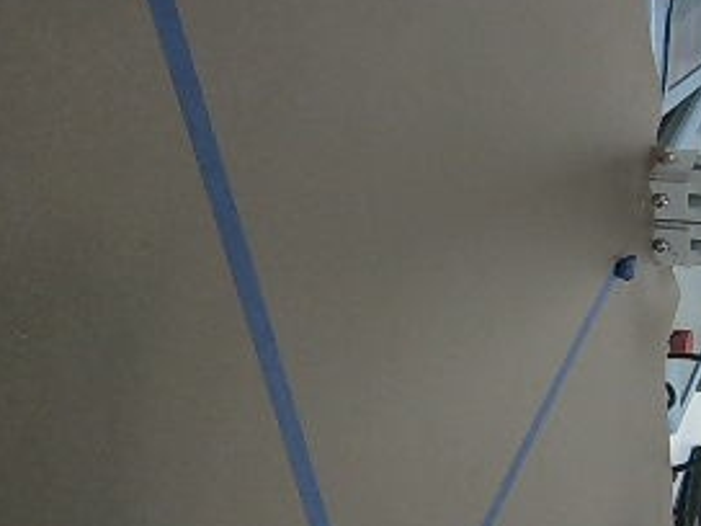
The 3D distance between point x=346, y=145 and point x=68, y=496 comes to 16.6 centimetres.
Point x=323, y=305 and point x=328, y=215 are 3.0 centimetres apart.
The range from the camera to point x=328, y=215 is 40.1 centimetres.
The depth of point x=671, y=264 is 77.1 centimetres.
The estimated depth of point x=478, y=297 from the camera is 51.7 centimetres.
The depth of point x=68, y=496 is 29.6 centimetres.
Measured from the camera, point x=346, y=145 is 41.0 centimetres away.
